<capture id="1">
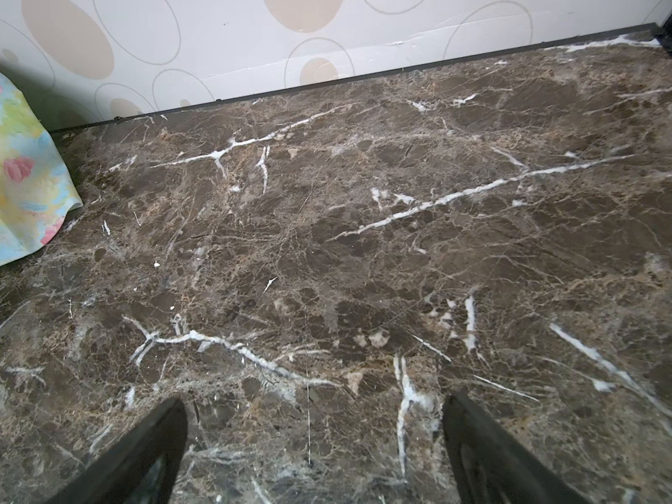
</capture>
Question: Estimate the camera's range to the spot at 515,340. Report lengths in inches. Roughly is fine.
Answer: about 9 inches

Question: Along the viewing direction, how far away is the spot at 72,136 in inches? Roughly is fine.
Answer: about 17 inches

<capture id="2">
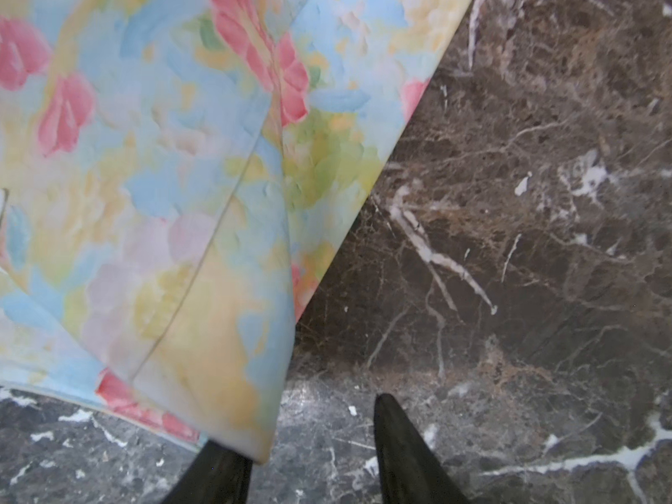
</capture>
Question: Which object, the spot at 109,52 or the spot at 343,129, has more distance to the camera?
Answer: the spot at 343,129

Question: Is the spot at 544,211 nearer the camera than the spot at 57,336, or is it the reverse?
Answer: the spot at 57,336

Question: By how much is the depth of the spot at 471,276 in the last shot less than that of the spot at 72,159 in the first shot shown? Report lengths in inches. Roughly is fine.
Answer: 9 inches

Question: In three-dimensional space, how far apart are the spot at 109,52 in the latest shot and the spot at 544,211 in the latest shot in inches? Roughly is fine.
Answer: about 9 inches

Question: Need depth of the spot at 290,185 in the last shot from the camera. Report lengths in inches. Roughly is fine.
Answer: about 5 inches

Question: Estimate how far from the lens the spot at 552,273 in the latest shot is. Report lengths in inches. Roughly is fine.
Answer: about 7 inches

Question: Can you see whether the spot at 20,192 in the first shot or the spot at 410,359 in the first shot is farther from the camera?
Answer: the spot at 20,192 in the first shot

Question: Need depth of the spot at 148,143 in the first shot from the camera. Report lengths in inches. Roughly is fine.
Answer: about 15 inches

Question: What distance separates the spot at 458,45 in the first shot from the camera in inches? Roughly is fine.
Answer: about 15 inches

